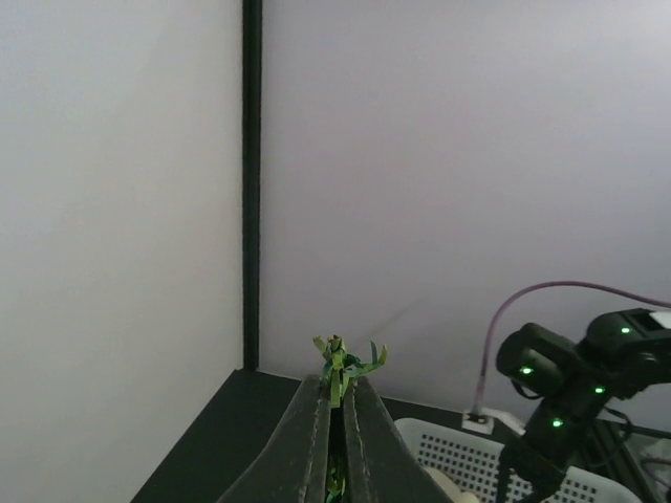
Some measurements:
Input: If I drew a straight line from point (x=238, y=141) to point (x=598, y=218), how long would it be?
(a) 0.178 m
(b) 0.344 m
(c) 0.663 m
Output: (c)
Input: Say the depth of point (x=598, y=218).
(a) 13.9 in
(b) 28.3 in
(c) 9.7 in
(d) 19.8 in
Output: (b)
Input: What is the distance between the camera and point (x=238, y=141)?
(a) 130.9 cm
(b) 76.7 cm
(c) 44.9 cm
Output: (b)
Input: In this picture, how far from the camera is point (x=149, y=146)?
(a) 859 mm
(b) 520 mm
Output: (b)
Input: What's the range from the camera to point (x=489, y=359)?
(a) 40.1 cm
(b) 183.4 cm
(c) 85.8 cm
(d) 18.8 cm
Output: (c)
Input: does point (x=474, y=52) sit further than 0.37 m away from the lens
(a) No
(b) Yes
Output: (b)
